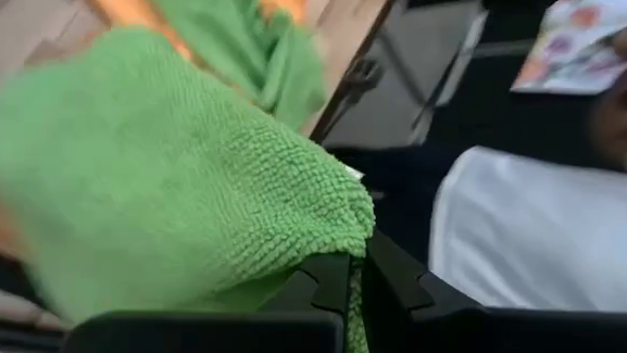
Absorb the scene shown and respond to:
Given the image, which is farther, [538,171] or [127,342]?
[538,171]

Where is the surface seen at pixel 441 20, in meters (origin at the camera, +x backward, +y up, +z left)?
(-2.426, 1.085, -0.892)

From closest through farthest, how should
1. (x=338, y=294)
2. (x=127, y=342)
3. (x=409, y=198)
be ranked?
1. (x=127, y=342)
2. (x=338, y=294)
3. (x=409, y=198)

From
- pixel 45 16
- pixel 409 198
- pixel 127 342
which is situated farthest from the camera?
pixel 409 198

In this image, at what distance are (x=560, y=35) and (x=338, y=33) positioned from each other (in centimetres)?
246.0

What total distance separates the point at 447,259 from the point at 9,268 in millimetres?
681

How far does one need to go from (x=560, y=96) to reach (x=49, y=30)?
8.270ft

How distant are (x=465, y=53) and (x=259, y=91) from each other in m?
2.806

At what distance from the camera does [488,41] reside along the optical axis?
2.705m

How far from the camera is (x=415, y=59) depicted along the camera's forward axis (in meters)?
2.284

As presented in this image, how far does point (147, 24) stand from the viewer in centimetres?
35.5

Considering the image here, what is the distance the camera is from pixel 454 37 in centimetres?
258.2

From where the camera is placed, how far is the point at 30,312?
0.329 m

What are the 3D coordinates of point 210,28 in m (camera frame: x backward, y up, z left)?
(-0.384, 0.160, 0.111)

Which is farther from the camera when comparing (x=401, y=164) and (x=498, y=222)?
(x=401, y=164)

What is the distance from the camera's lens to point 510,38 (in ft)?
8.466

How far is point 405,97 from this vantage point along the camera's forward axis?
7.468 feet

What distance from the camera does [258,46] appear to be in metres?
0.420

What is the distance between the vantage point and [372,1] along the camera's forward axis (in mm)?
589

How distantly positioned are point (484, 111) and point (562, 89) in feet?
1.491

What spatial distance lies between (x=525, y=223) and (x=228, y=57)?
0.573 m

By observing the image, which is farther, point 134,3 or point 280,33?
point 280,33

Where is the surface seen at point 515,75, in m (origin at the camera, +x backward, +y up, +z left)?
(-2.377, 0.693, -1.389)
